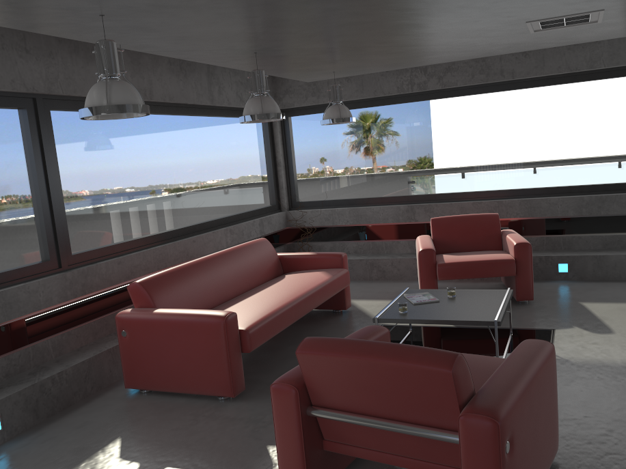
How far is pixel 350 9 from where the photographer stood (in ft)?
12.6

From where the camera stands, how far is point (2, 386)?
174 inches

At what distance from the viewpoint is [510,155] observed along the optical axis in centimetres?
783

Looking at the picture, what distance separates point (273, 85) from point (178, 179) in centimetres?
263

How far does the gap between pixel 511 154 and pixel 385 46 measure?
3206mm

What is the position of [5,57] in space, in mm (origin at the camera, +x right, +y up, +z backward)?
(-2349, 1350, -4669)

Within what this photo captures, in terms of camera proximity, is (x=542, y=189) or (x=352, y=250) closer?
(x=542, y=189)

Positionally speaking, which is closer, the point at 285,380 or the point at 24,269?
the point at 285,380

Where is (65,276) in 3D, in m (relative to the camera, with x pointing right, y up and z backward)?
(-2.09, -0.35, -5.13)

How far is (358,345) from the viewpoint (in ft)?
9.09

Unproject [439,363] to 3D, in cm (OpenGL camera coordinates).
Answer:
(53, -54, -252)

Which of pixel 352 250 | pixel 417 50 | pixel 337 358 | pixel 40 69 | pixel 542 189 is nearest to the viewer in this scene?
pixel 337 358

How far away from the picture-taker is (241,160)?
26.8 feet

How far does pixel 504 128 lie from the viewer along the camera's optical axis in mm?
7802

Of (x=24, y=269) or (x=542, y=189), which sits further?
(x=542, y=189)

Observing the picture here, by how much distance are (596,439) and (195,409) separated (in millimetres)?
2680

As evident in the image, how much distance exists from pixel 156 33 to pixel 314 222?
5091 mm

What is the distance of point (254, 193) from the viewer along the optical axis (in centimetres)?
846

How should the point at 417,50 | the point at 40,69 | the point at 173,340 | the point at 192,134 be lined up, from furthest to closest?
the point at 192,134
the point at 417,50
the point at 40,69
the point at 173,340

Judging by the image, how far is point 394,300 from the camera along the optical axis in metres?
5.30

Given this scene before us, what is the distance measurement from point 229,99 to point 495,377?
5.75m

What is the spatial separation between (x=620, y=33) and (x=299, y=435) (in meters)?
5.01

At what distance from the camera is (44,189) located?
16.7ft
